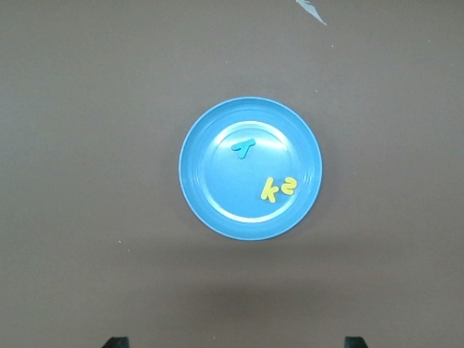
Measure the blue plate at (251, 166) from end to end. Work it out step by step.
Physical span ≈ 19.7 cm
Opposite edges: (179, 168), (321, 168)
Span in the image = 321 - 179 = 142 px
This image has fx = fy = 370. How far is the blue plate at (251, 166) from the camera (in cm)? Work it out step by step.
Distance = focal length · physical span / span in the image = 370 · 19.7 / 142 = 51.3 cm
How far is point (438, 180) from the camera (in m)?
0.53
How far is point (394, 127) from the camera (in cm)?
52.0
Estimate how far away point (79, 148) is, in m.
0.52
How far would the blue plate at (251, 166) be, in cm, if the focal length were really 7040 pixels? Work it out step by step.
Distance = focal length · physical span / span in the image = 7040 · 19.7 / 142 = 976.7 cm
